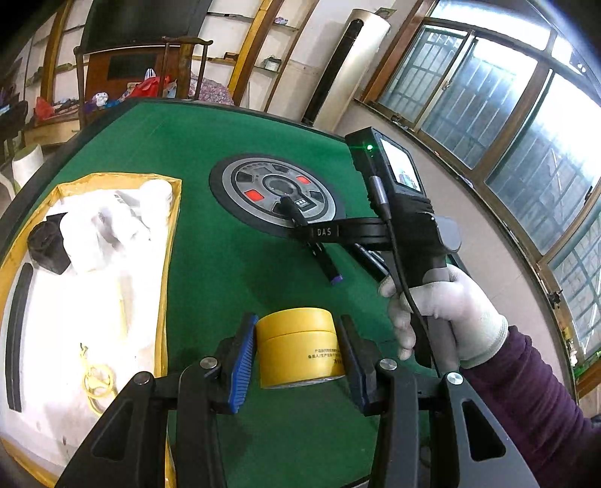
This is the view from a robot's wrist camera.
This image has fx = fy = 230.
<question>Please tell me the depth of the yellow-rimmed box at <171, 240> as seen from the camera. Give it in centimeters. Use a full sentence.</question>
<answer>The camera sees the yellow-rimmed box at <171, 240> at a depth of 17.4 cm.</answer>
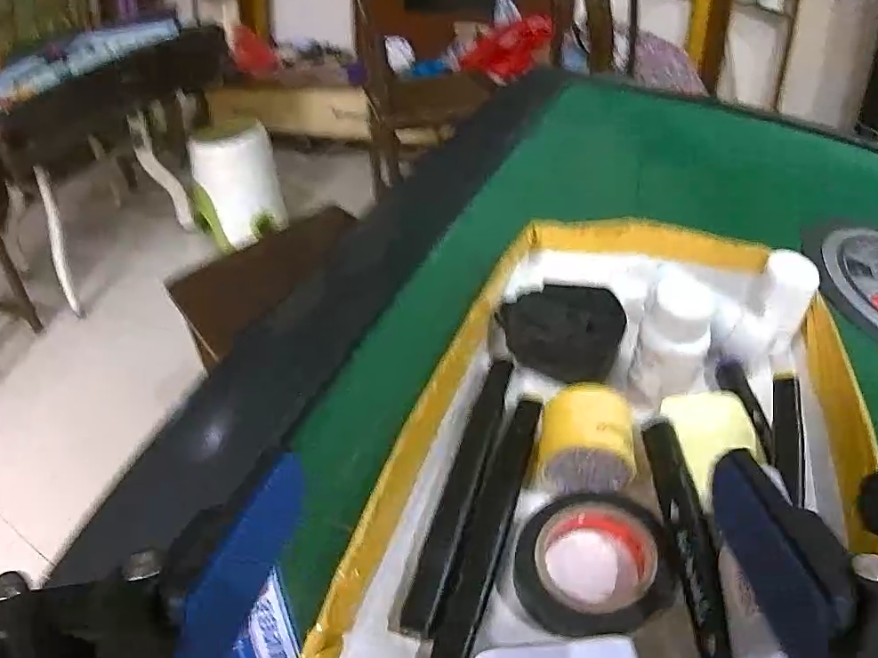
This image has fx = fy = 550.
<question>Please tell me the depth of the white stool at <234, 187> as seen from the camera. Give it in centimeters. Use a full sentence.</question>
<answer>The camera sees the white stool at <234, 187> at a depth of 160.5 cm.</answer>
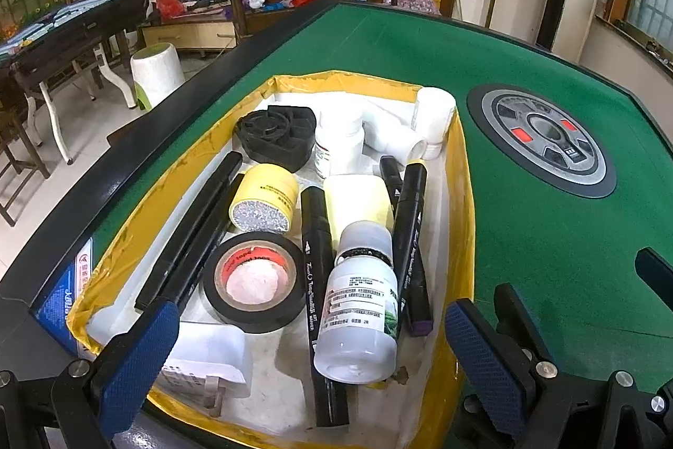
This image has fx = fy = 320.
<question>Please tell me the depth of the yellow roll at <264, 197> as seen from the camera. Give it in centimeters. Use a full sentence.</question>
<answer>The camera sees the yellow roll at <264, 197> at a depth of 18.9 cm.</answer>
